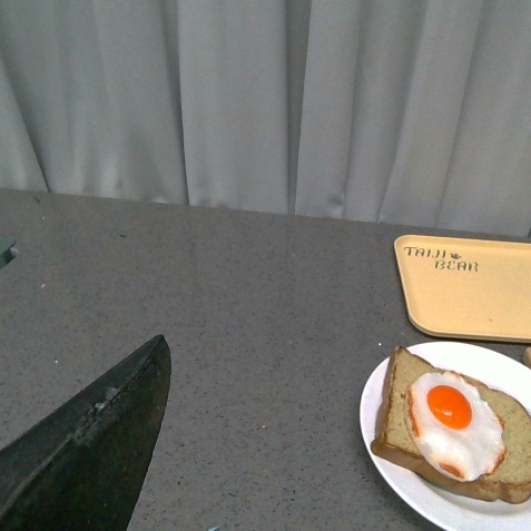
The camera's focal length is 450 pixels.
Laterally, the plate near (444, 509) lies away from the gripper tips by 8.8 centimetres right.
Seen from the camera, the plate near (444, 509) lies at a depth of 32.6 centimetres.
